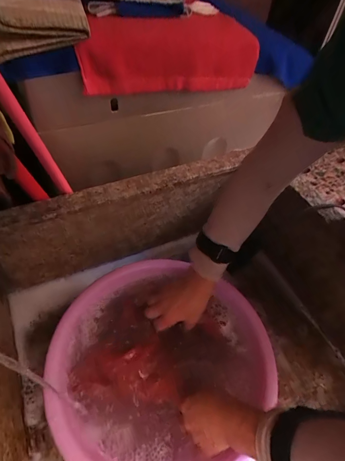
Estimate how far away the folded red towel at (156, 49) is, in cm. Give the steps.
Endpoints: (76, 55), (259, 50)
Physical size ≈ 31.7 cm
Size in pixels = √((259 - 76)² + (55 - 50)²) = 183 px
Focal length ≈ 290 px
Depth = focal length · physical size / size in pixels = 290 · 31.7 / 183 = 50.2 cm
